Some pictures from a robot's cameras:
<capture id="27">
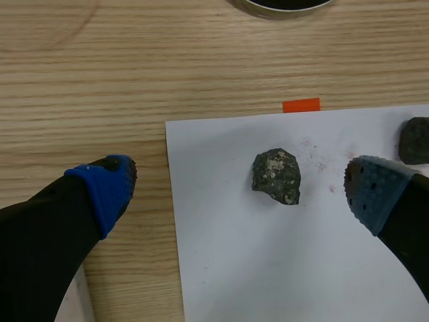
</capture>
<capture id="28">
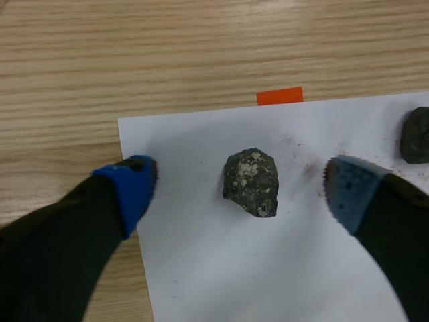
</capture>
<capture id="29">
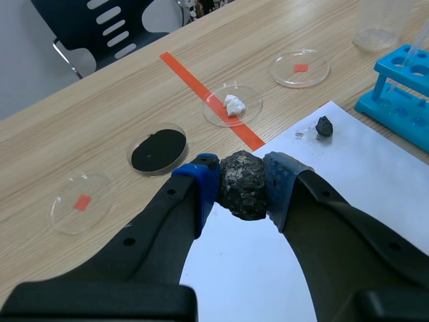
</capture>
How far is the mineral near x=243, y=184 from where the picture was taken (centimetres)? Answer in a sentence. It's roughly 14.0 cm from the lens.
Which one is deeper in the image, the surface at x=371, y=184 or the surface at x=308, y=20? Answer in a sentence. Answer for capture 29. I'd go with the surface at x=308, y=20.
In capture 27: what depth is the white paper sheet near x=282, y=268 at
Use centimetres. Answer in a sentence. It's 15.8 cm away.
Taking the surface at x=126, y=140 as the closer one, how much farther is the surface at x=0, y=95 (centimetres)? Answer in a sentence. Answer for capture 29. The surface at x=0, y=95 is 71.7 cm farther back.
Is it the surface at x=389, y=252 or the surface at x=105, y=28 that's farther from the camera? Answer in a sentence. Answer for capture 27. The surface at x=389, y=252, it's more distant.
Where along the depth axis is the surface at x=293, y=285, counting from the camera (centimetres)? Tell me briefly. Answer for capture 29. Roughly 24.6 cm.
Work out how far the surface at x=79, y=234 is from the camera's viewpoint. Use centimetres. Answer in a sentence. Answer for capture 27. I'd say 8.0 cm.
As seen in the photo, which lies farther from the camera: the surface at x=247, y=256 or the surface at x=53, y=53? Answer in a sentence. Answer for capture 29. I think the surface at x=53, y=53.
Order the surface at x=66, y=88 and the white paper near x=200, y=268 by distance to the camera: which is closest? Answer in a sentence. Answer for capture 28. The surface at x=66, y=88 is the nearer one.
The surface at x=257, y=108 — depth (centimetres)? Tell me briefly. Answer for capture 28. Roughly 11.6 cm.
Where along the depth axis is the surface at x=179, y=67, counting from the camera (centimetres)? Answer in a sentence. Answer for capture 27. I'd say 13.0 cm.
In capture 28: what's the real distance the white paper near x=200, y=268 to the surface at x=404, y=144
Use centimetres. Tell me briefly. Roughly 11.4 cm.
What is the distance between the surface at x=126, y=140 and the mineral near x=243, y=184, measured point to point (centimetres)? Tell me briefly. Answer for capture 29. About 31.4 cm apart.
